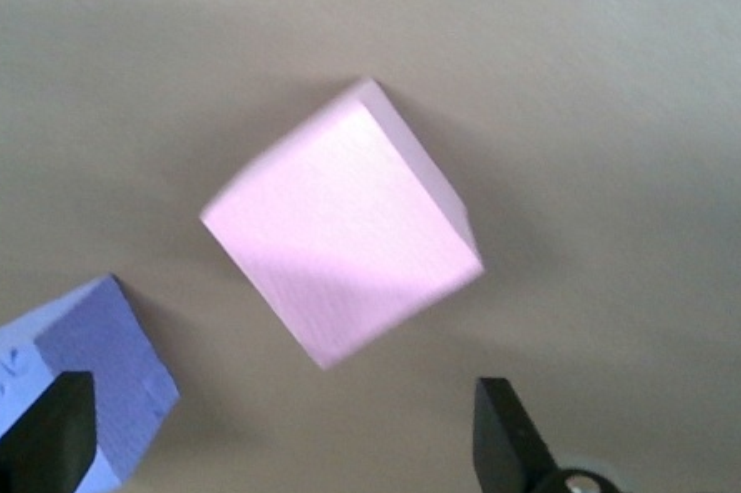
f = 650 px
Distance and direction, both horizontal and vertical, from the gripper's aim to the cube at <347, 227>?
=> 1.6 cm right, then 4.3 cm up.
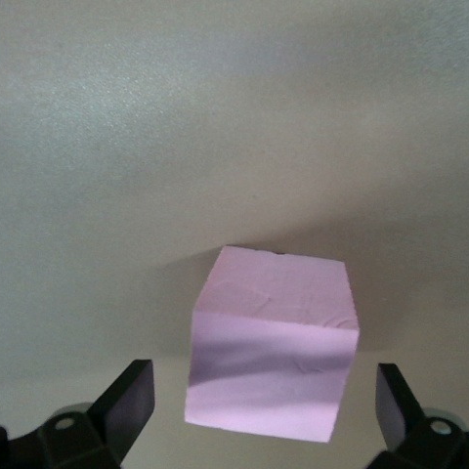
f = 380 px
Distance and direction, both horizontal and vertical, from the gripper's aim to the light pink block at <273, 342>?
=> 0.4 cm right, then 2.4 cm up.
